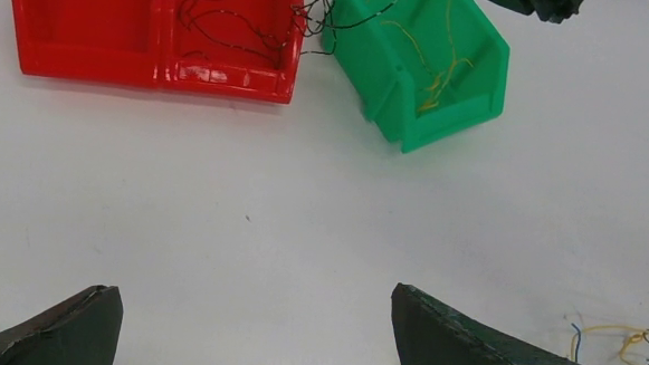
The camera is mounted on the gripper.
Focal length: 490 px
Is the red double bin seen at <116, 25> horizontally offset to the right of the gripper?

nope

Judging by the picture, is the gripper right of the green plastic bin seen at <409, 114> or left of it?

left

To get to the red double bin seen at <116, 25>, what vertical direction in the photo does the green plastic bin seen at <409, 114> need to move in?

up

